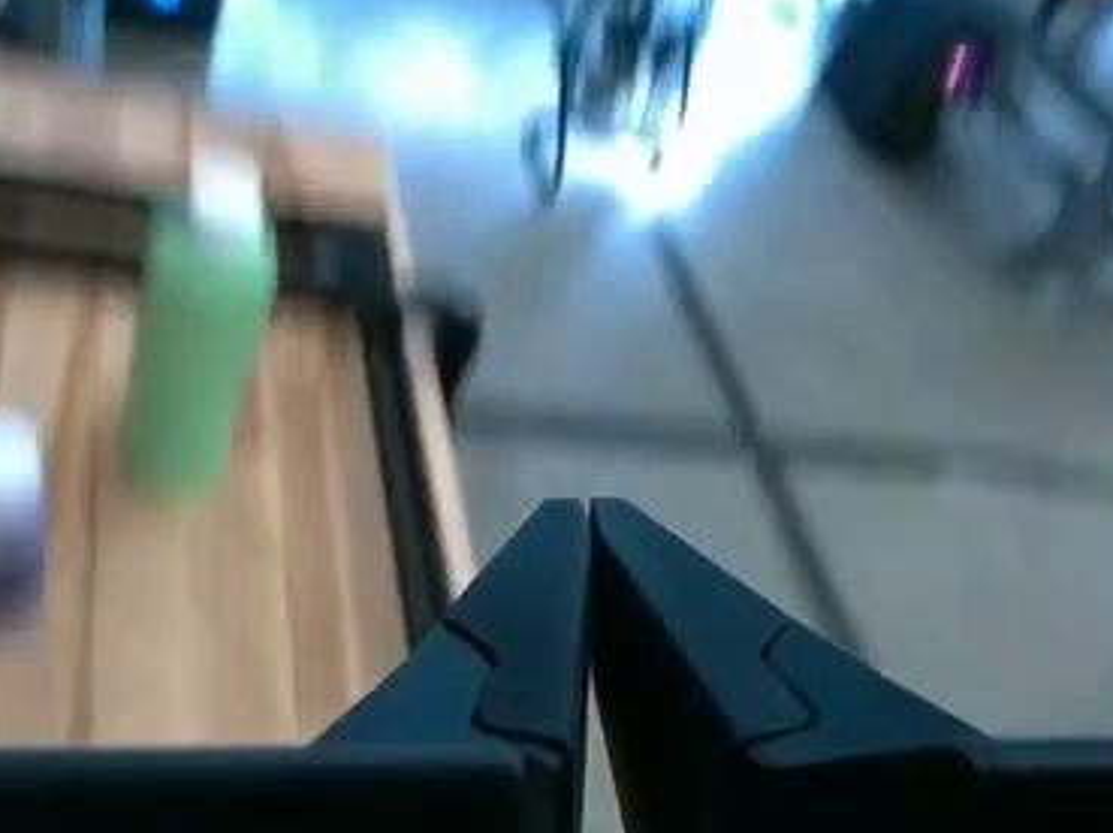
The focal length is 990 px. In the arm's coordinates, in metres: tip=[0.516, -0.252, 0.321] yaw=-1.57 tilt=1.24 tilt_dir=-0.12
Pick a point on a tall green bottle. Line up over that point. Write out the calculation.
Tall green bottle: at (206, 248)
Spot straight below the gripper: below the picture
Offset right in the picture ~ -0.080 m
Offset up in the picture ~ 0.243 m
Picture right, in the arm's axes = (cos(yaw), sin(yaw)) = (cos(-1.57), sin(-1.57)) = (0.001, -1.000)
Picture up, in the arm's axes = (-sin(yaw), cos(yaw)) = (1.000, 0.001)
Move = offset right * picture right + offset up * picture up = -0.080 * (0.001, -1.000) + 0.243 * (1.000, 0.001) = (0.243, 0.080) m
New position = tip + move = (0.516, -0.252) + (0.243, 0.080) = (0.759, -0.172) m
Length of the move = sqrt(0.243**2 + 0.080**2) = 0.256 m
Already lined up (within 0.02 m)? 0.256 >= 0.02, so no
